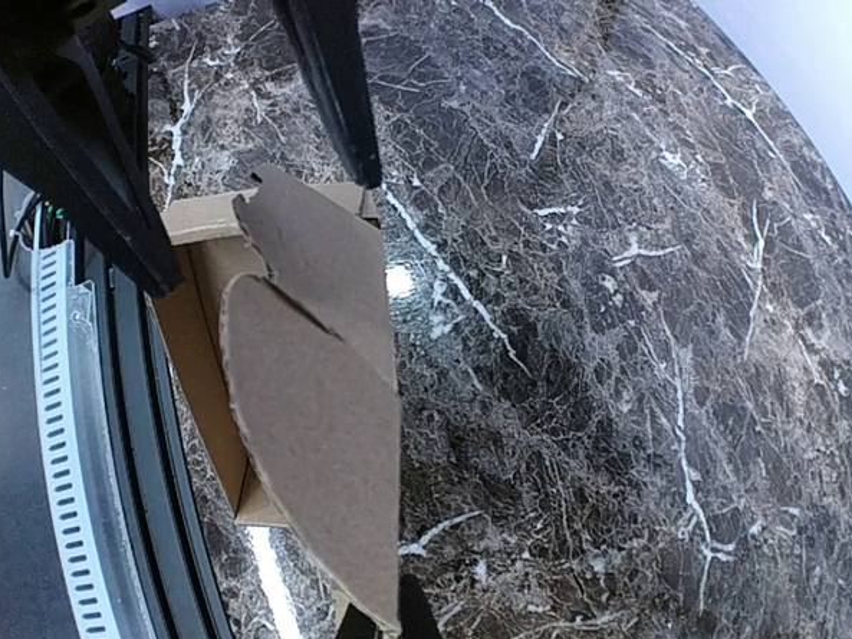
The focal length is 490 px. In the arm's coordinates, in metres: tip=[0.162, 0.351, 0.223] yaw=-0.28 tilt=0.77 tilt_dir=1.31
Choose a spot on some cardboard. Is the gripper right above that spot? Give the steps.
Cardboard: at (278, 323)
Where the gripper would land: (396, 535)
Error right in the picture ≈ -0.015 m
Error up in the picture ≈ 0.046 m
Picture right, in the arm's axes = (cos(yaw), sin(yaw)) = (cos(-0.28), sin(-0.28)) = (0.961, -0.276)
Picture up, in the arm's axes = (-sin(yaw), cos(yaw)) = (0.276, 0.961)
Move = error right * picture right + error up * picture up = -0.015 * (0.961, -0.276) + 0.046 * (0.276, 0.961) = (-0.002, 0.048) m
New position = tip + move = (0.162, 0.351) + (-0.002, 0.048) = (0.160, 0.399) m
Distance to move = sqrt((-0.002)^2 + 0.048^2) = 0.048 m
Lined up (within 0.02 m)? 0.048 >= 0.02, so no
